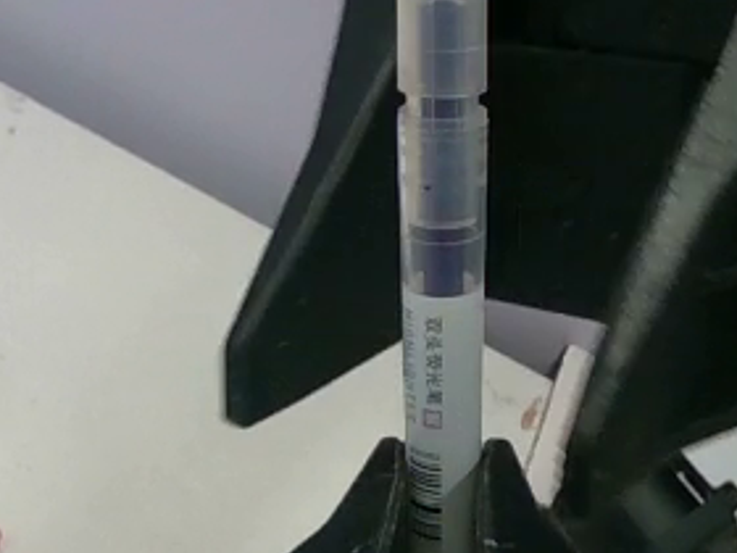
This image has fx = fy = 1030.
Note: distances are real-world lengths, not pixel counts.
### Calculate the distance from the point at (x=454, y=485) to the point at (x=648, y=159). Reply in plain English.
Measured in 3D, the distance from the point at (x=454, y=485) to the point at (x=648, y=159) is 3.0in.

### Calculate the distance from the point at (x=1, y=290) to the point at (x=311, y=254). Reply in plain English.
Measured in 3D, the distance from the point at (x=1, y=290) to the point at (x=311, y=254) is 20.6in.

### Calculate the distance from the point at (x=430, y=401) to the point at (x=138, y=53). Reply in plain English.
Measured in 3D, the distance from the point at (x=430, y=401) to the point at (x=138, y=53) is 28.7in.

